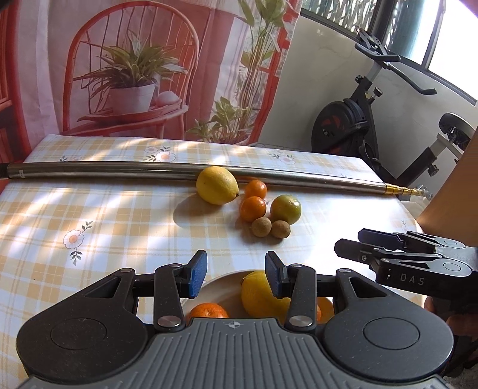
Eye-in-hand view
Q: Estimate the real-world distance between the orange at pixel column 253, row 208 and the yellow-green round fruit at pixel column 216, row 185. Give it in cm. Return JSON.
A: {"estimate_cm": 6.1}
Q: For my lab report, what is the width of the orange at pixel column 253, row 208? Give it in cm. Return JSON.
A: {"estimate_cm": 4.0}
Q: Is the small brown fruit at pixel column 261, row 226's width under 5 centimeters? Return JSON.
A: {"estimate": true}
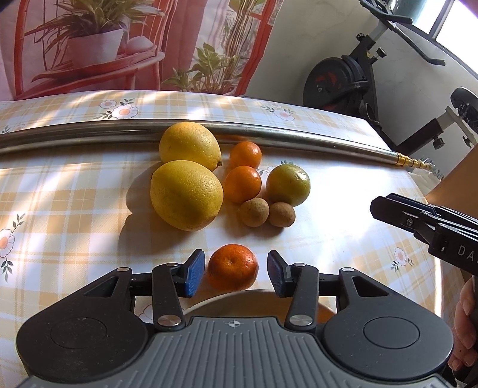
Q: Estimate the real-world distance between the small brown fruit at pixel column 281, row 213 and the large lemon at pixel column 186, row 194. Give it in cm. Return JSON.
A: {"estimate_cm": 9.6}
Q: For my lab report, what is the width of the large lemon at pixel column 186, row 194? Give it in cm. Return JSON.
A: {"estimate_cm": 6.1}
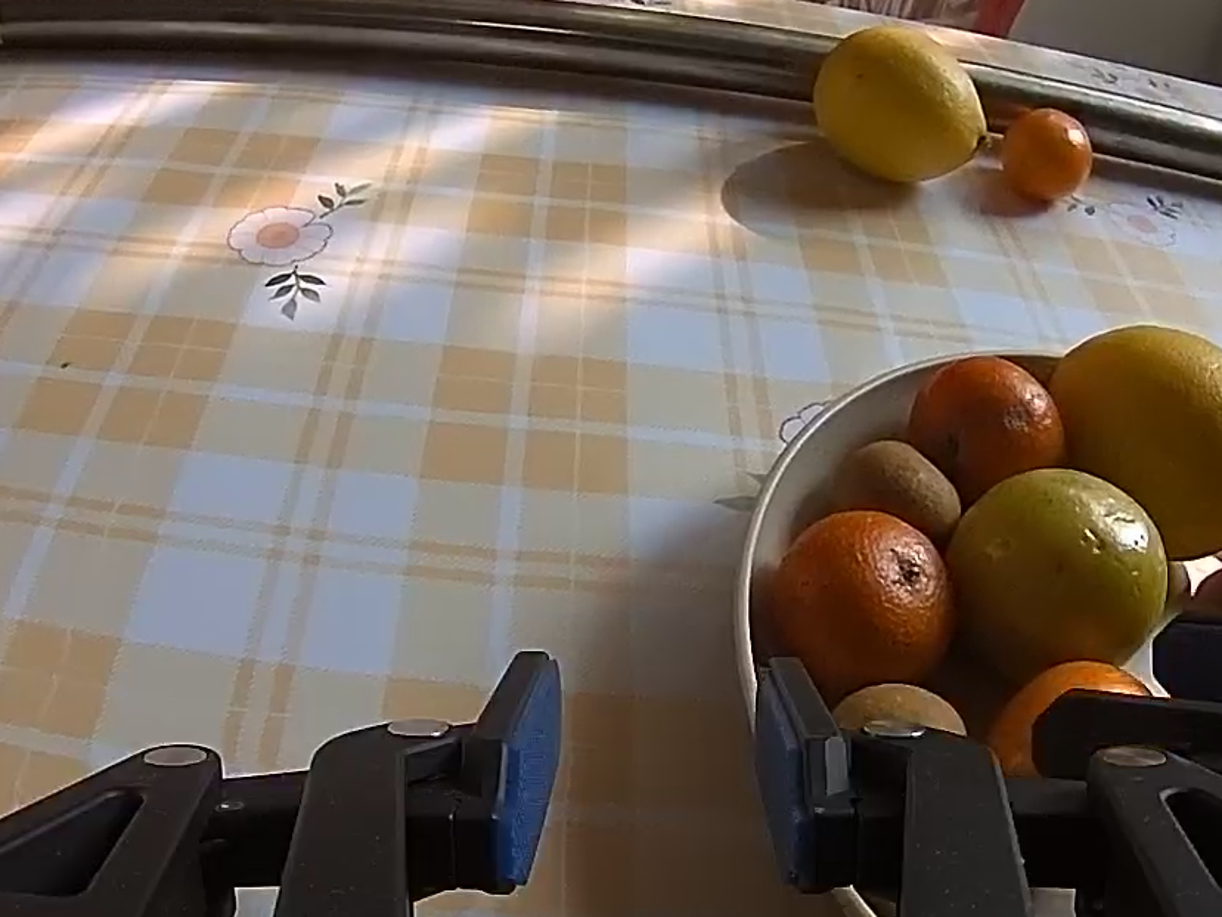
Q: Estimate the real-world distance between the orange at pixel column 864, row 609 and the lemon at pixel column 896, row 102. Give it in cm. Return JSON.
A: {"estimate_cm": 22.2}
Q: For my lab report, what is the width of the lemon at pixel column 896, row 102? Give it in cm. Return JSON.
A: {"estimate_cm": 6.0}
